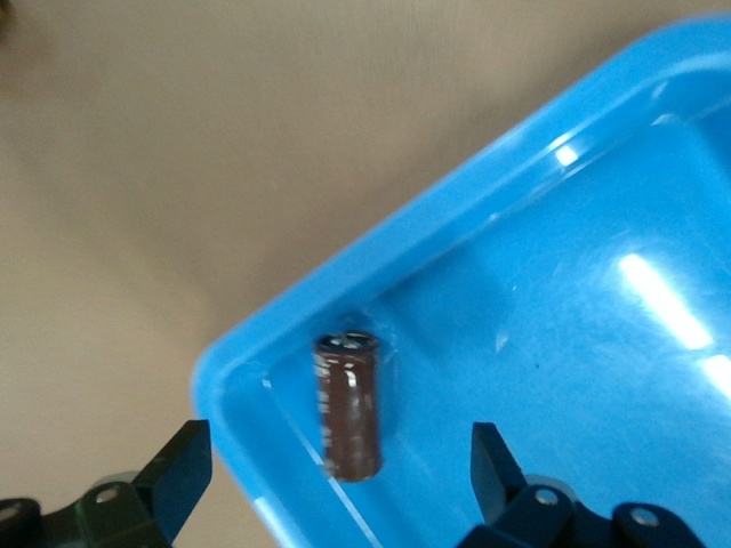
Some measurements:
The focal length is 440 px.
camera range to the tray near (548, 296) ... 18 cm
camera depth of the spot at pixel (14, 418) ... 30 cm
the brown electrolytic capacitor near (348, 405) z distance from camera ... 18 cm
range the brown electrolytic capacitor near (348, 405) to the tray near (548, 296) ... 9 cm
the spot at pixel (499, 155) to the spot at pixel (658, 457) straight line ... 14 cm
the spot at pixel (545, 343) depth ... 18 cm
